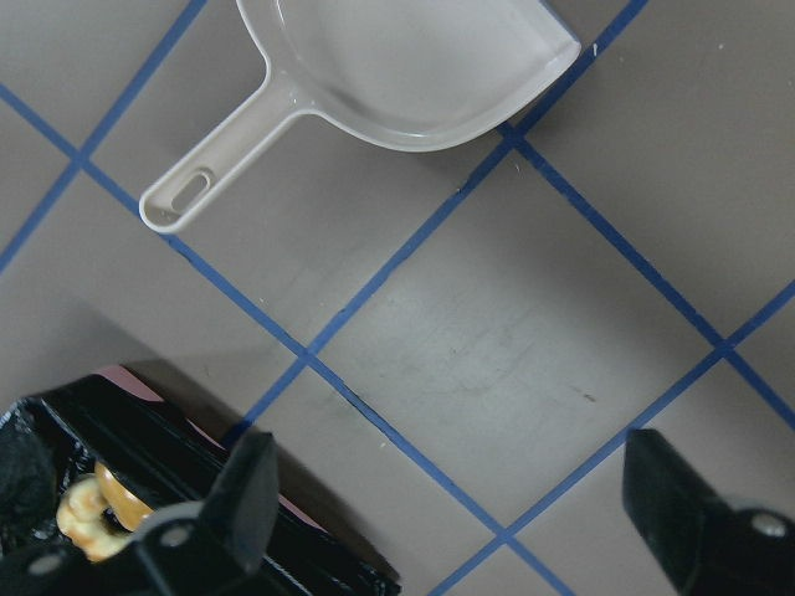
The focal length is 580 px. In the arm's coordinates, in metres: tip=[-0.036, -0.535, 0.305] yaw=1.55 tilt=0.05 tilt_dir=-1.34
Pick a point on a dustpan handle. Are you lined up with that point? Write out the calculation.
Dustpan handle: pixel (196, 179)
Spot straight below the gripper: (450, 261)
Error right in the image ≈ -0.165 m
Error up in the image ≈ 0.068 m
Image right, in the arm's axes = (cos(yaw), sin(yaw)) = (cos(1.55), sin(1.55)) = (0.021, 1.000)
Image up, in the arm's axes = (-sin(yaw), cos(yaw)) = (-1.000, 0.021)
Move = error right × image right + error up × image up = -0.165 × (0.021, 1.000) + 0.068 × (-1.000, 0.021) = (-0.071, -0.164) m
Goal = tip + move = (-0.036, -0.535) + (-0.071, -0.164) = (-0.107, -0.699) m
Length of the move = √((-0.071)² + (-0.164)²) = 0.179 m
Lined up (within 0.02 m)? 0.179 ≥ 0.02, so no
